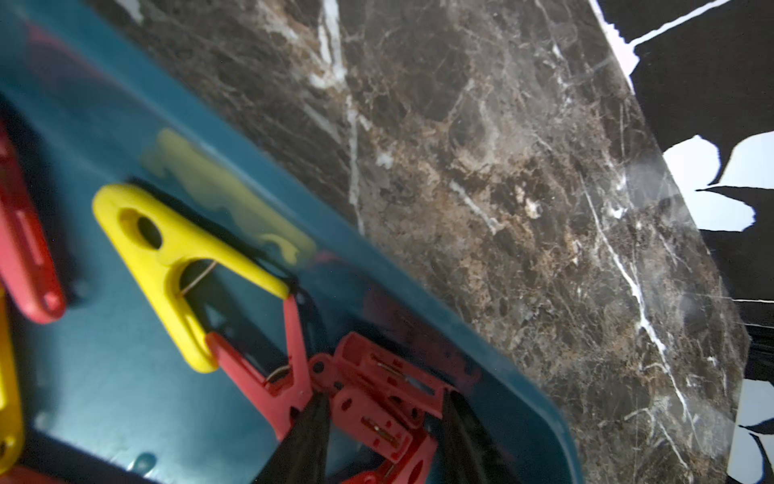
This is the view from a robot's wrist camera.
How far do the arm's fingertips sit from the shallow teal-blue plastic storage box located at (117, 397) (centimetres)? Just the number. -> 8.5
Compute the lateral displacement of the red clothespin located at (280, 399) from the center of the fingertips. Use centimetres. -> left by 3.7
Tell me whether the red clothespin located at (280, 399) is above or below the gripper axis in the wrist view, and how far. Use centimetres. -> up by 0.1
